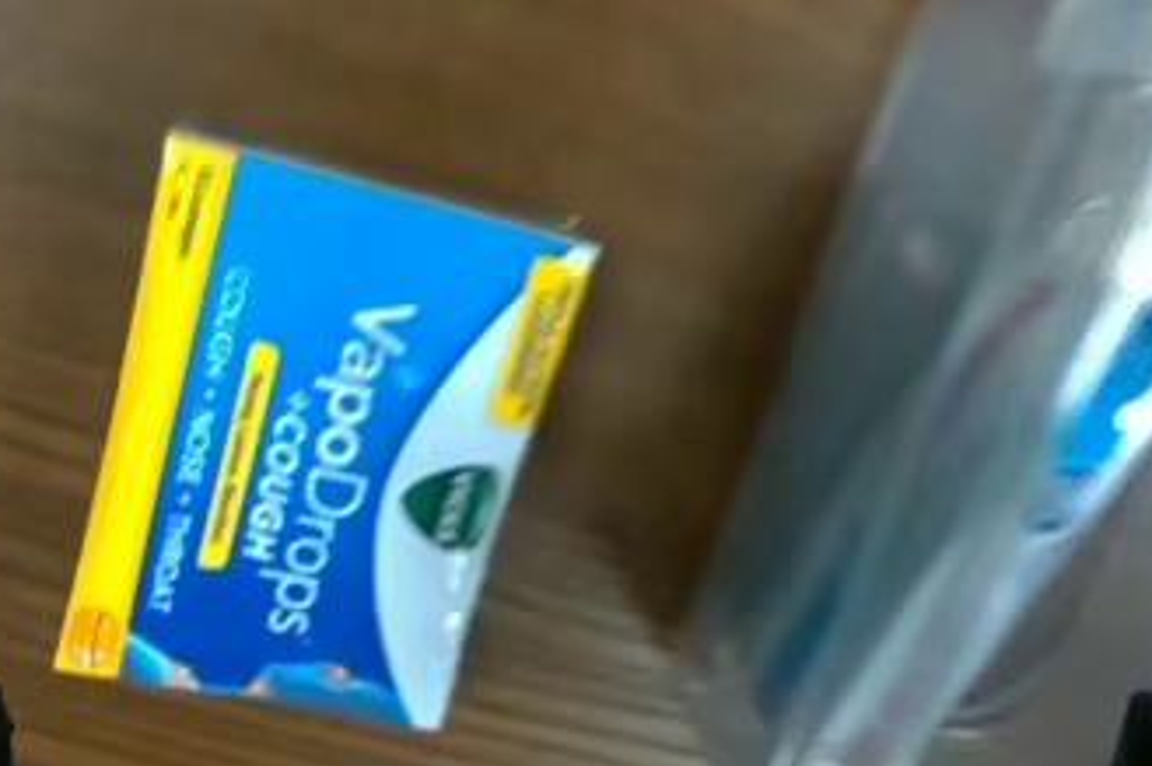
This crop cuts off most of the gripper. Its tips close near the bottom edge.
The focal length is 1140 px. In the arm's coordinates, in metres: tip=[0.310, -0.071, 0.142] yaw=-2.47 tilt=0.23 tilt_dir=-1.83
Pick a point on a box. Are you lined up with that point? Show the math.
Box: at (351, 313)
Where the gripper would land: (439, 320)
Error right in the picture ≈ -0.017 m
Error up in the picture ≈ 0.002 m
Picture right, in the arm's axes = (cos(yaw), sin(yaw)) = (cos(-2.47), sin(-2.47)) = (-0.783, -0.622)
Picture up, in the arm's axes = (-sin(yaw), cos(yaw)) = (0.622, -0.783)
Move = error right · picture right + error up · picture up = -0.017 · (-0.783, -0.622) + 0.002 · (0.622, -0.783) = (0.015, 0.009) m
Goal = tip + move = (0.310, -0.071) + (0.015, 0.009) = (0.325, -0.062) m
Length of the move = √(0.015² + 0.009²) = 0.017 m
Lined up (within 0.02 m)? 0.017 < 0.02, so yes
